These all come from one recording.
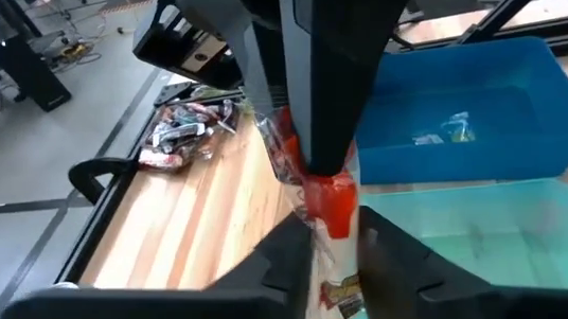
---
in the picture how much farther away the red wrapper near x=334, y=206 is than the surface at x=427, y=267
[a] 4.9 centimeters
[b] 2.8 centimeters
[b]
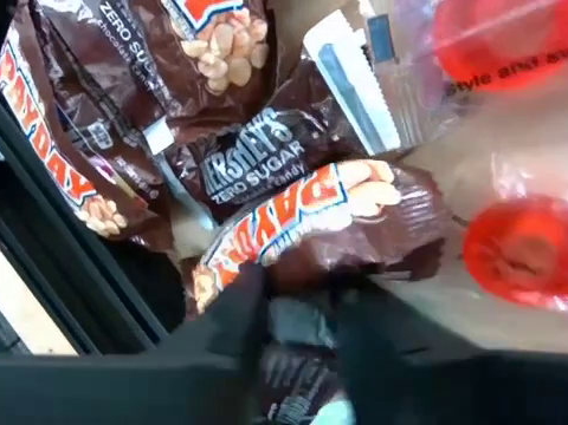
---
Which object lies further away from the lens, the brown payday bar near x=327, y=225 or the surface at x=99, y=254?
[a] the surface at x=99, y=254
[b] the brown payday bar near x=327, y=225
[a]
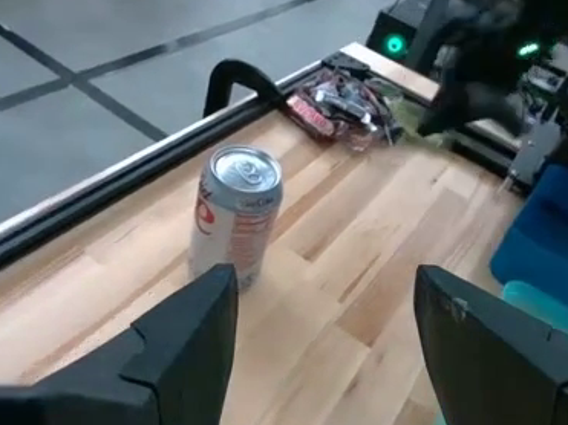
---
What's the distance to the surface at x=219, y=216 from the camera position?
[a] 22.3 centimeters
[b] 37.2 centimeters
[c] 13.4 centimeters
[b]
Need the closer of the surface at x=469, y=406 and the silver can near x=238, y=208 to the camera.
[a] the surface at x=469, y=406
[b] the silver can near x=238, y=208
[a]
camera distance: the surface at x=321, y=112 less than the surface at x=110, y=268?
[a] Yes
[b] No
[b]
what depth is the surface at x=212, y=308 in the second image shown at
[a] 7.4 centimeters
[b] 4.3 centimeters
[a]
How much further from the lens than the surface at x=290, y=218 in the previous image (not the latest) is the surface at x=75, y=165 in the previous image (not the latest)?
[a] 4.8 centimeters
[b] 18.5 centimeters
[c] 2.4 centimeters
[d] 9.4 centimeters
[c]
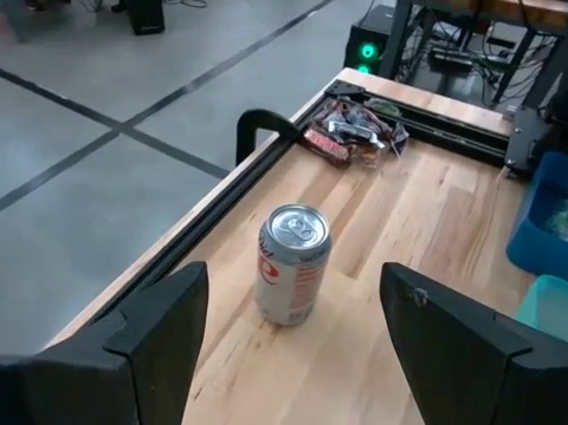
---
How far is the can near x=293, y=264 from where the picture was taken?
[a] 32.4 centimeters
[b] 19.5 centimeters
[a]
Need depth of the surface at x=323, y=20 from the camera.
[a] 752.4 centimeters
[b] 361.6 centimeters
[b]
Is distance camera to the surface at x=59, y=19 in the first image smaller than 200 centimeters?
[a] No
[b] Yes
[a]
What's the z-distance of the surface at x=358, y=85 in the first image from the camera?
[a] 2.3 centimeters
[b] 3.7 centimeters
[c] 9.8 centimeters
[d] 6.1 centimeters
[c]
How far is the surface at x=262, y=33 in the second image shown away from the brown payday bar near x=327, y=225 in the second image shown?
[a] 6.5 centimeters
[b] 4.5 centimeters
[b]
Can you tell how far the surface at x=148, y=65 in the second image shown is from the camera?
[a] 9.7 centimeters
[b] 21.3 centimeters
[a]
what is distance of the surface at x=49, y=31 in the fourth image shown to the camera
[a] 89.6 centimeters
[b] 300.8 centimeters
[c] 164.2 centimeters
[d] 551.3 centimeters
[b]
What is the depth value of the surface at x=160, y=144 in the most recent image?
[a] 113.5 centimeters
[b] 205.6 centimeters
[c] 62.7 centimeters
[b]
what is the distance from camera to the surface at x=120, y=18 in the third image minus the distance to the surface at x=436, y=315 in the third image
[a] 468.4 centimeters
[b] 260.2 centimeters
[b]
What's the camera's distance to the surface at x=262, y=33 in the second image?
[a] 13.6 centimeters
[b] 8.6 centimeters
[b]
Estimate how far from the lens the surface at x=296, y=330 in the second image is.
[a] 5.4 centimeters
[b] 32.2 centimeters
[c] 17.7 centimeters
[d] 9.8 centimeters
[d]
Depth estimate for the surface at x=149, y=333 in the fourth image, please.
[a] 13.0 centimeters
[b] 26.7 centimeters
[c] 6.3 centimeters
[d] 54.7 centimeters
[c]
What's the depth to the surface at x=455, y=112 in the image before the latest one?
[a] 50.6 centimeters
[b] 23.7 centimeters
[a]
